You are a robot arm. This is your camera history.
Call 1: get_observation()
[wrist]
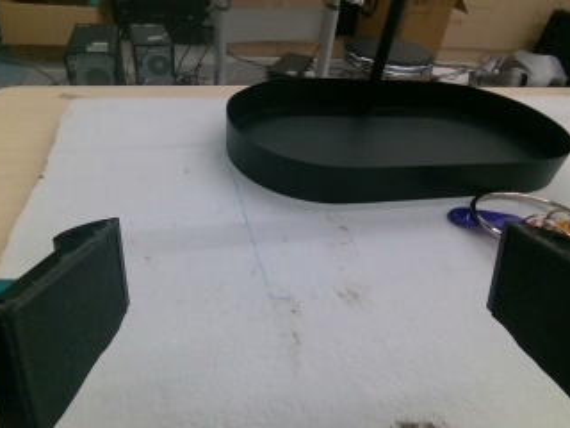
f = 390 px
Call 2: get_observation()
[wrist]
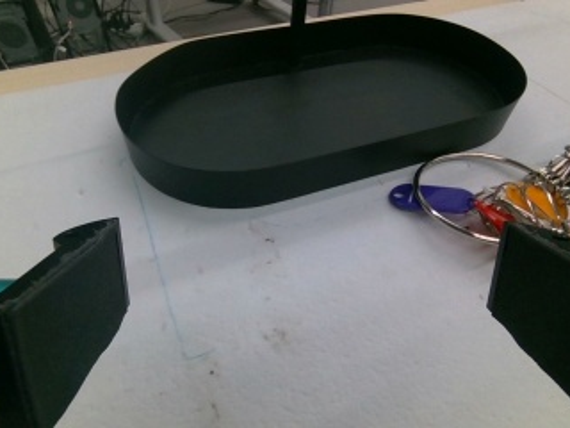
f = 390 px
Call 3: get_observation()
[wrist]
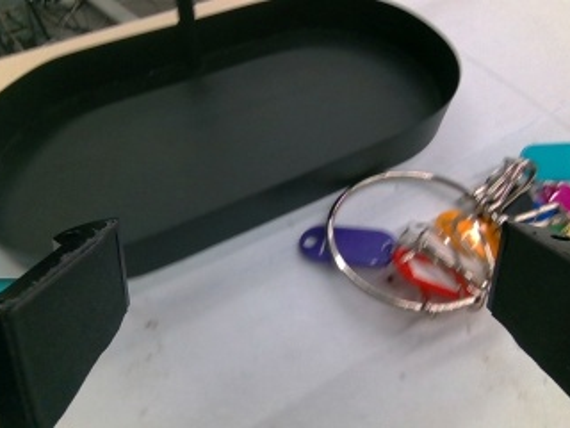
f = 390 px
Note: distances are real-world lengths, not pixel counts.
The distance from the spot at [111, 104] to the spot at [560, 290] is 0.26m.
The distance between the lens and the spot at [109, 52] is 0.25m.
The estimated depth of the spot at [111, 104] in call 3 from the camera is 0.26m.
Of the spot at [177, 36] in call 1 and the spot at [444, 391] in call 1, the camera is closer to the spot at [444, 391] in call 1.
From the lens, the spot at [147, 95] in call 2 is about 0.28m away.
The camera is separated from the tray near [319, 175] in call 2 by 0.23m.
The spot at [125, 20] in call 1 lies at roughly 2.54m from the camera.
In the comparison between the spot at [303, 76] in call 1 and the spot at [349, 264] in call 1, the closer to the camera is the spot at [349, 264] in call 1.
